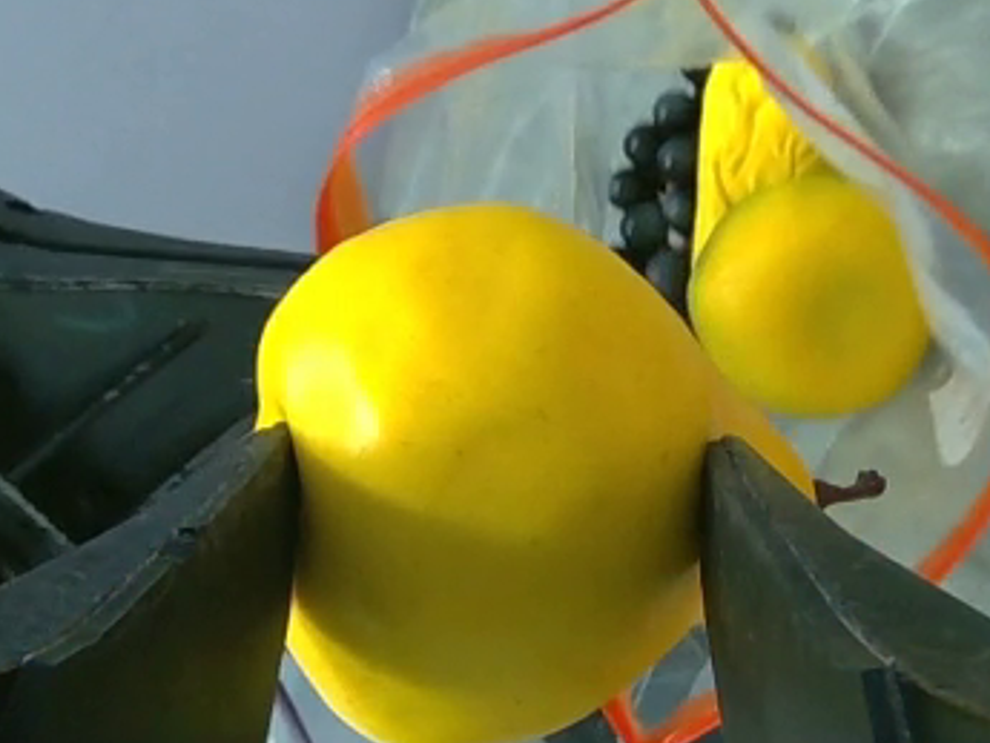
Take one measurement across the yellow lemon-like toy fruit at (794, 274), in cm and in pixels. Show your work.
Actual size ≈ 7.2 cm
Endpoints: (765, 187), (840, 413)
Apparent size = √((840 − 765)² + (413 − 187)²) = 238 px
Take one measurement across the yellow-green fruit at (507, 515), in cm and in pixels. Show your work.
Actual size ≈ 6.7 cm
Endpoints: (304, 276), (640, 672)
Apparent size = √((640 − 304)² + (672 − 276)²) = 519 px
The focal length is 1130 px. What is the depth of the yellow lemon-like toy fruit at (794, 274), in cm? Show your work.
Depth = focal length × actual size / apparent size = 1130 × 7.2 / 238 = 34.2 cm
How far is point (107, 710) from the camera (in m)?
0.083
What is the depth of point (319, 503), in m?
0.137
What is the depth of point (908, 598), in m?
0.089
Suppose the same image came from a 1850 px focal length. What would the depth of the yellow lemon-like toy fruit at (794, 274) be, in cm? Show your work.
Depth = focal length × actual size / apparent size = 1850 × 7.2 / 238 = 56.0 cm
